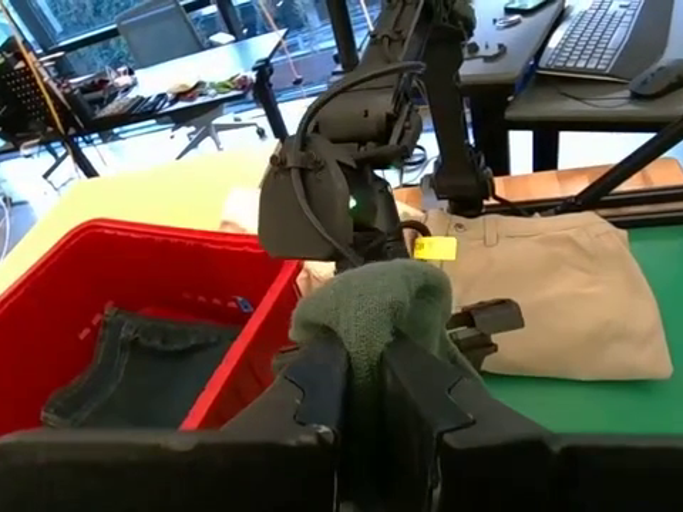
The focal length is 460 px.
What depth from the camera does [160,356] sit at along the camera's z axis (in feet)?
2.195

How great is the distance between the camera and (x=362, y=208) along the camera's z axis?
0.356 metres

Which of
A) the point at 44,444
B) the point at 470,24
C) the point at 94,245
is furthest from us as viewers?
the point at 94,245

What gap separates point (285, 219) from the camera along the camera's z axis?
321mm

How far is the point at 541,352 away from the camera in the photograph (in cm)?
58.2

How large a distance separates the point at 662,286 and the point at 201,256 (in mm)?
645

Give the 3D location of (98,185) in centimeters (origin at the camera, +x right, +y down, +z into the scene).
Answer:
(-76.7, -22.3, 140.3)

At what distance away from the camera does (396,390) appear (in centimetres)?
7.9

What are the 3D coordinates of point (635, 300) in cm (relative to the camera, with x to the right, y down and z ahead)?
(34.5, 5.3, 56.1)

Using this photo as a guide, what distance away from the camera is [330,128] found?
0.361 meters

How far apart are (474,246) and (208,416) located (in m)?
0.455

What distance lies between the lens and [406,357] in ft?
0.274

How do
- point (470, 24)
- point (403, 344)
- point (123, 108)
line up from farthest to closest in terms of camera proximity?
point (123, 108)
point (470, 24)
point (403, 344)

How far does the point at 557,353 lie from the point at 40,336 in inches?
29.12

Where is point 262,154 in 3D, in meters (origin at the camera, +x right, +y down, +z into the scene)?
(-0.217, -0.277, 1.247)

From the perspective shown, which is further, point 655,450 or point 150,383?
point 150,383

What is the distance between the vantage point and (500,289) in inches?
25.10

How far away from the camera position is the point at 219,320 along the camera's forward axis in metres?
0.769

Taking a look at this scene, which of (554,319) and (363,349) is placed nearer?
(363,349)

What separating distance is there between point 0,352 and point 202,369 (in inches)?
11.78

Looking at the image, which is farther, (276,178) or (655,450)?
(276,178)

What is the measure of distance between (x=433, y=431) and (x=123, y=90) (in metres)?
2.762

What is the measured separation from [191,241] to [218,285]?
0.276 ft
